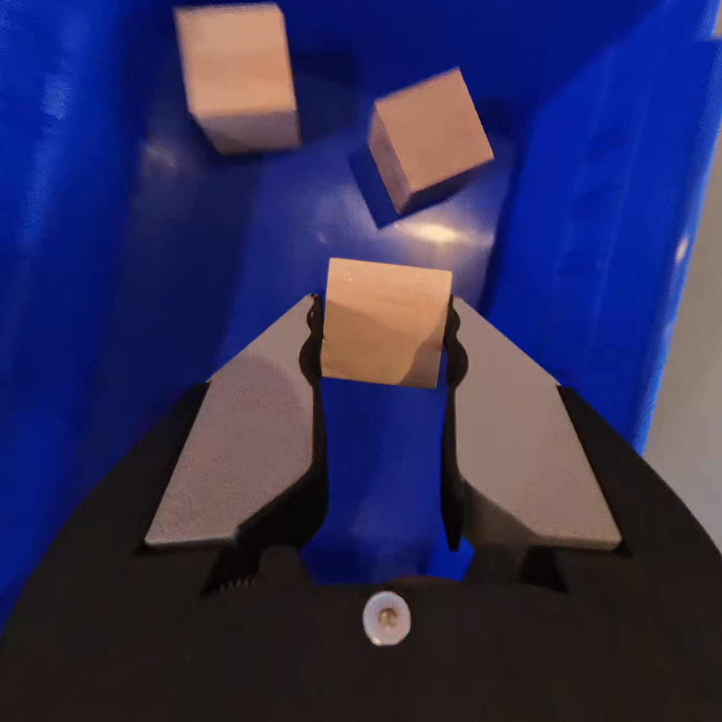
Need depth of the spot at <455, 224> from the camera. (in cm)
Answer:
20.5 cm
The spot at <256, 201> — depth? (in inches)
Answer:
7.7 in
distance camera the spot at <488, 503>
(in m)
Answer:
0.068 m
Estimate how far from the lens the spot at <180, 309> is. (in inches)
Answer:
7.9 in
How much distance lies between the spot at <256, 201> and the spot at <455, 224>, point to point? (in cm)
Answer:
10.1 cm
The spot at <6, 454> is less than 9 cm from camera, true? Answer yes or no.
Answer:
no
